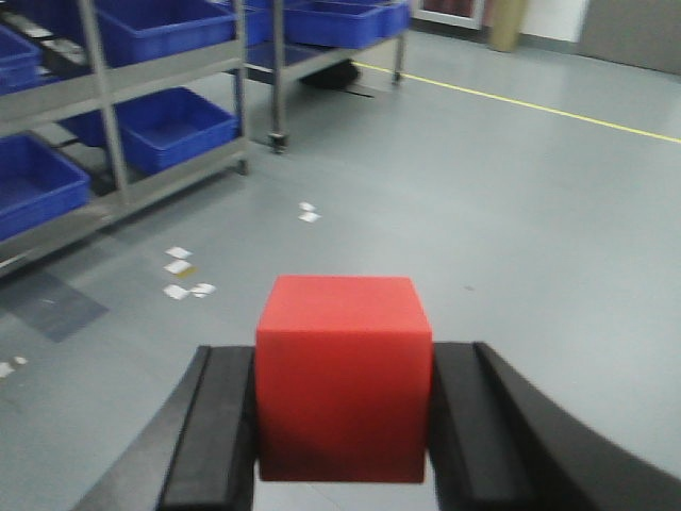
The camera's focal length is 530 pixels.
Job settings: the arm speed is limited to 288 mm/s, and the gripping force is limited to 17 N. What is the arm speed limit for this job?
288 mm/s.

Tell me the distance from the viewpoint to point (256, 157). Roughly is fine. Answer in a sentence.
I'd estimate 2.5 m.

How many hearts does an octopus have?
An octopus has three hearts.

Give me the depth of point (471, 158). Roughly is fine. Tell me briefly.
Looks like 2.6 m.

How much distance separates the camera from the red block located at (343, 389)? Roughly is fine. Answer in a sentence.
Its depth is about 0.1 m.

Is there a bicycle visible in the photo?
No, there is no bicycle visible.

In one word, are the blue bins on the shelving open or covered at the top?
Open.

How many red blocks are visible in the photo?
There is one red block.

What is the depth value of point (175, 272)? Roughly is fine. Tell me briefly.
Maybe 1.7 m.

